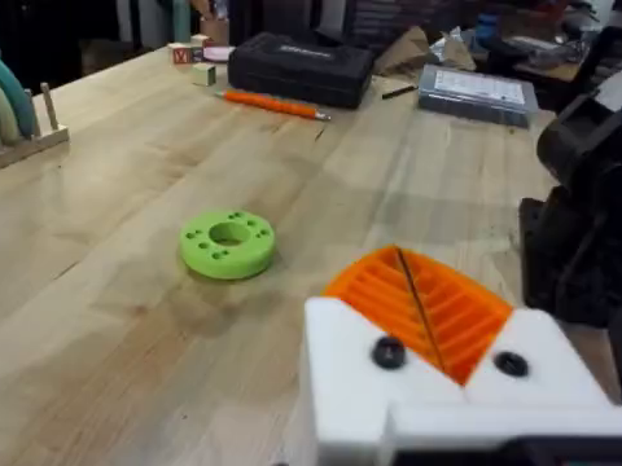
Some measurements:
the orange pen near <268, 105> camera distance (cm) = 75.0
real distance the orange pen near <268, 105> to the black case near <302, 67> (cm) = 8.6
camera depth of the black case near <302, 67> (cm) = 76.8
the spot at <367, 140> distance from lens (cm) = 69.9
the spot at <33, 203> camera depth (cm) = 47.2
depth separation the spot at <109, 288> to the spot at <82, 66> (cm) = 192.1
the spot at <507, 277> distance from lens (cm) = 46.8
